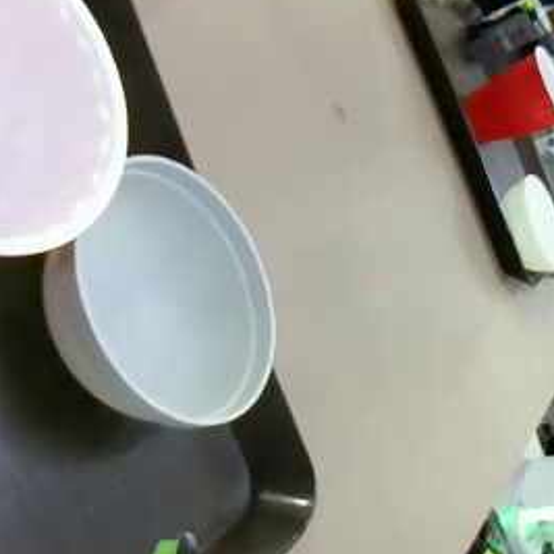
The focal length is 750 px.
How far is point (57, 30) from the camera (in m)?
0.20
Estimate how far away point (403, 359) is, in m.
0.56
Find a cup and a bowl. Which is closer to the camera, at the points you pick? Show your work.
Cup: pixel (528, 100), depth ~ 86.9 cm
Bowl: pixel (158, 297), depth ~ 33.6 cm
Compare the depths: 33.6 < 86.9
Closer: bowl
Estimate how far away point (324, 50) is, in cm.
61.6
